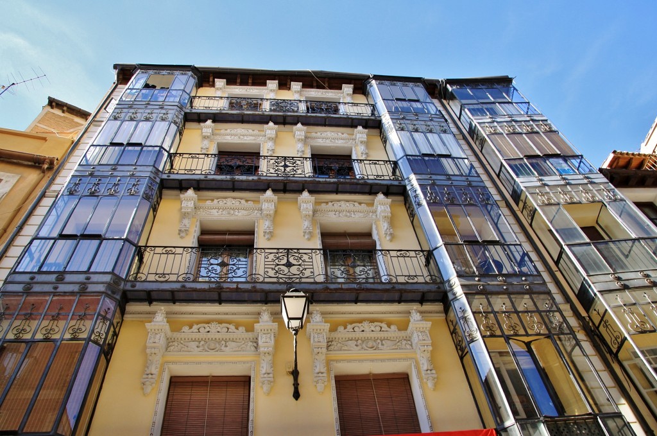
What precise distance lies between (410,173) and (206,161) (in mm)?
5677

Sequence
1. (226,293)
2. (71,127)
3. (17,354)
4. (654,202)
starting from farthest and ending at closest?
(71,127), (654,202), (226,293), (17,354)

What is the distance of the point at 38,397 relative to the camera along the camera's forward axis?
5848 millimetres

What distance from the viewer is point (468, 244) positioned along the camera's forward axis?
891 centimetres

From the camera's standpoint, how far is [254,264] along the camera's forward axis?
904cm

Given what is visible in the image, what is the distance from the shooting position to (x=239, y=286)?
26.5ft

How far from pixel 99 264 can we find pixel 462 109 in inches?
468

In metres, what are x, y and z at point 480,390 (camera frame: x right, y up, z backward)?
(2.49, -2.83, -7.02)

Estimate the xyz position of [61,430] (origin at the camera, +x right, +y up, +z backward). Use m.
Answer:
(-3.49, -2.77, -5.60)

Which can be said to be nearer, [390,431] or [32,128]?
[390,431]

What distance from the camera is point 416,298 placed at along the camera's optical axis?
849cm

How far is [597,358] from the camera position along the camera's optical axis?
7.75m

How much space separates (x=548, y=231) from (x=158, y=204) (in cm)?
923

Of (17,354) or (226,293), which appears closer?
(17,354)

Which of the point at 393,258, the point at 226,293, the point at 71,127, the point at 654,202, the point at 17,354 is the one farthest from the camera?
the point at 71,127

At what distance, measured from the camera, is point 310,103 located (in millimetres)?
15719

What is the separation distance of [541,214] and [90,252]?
377 inches

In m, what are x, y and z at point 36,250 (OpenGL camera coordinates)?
(-5.47, -0.60, -8.02)

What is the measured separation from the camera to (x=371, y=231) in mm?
10891

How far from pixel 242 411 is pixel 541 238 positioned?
7.53 metres

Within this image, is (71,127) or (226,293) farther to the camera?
(71,127)

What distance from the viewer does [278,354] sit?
752cm

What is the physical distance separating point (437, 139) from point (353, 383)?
25.5ft
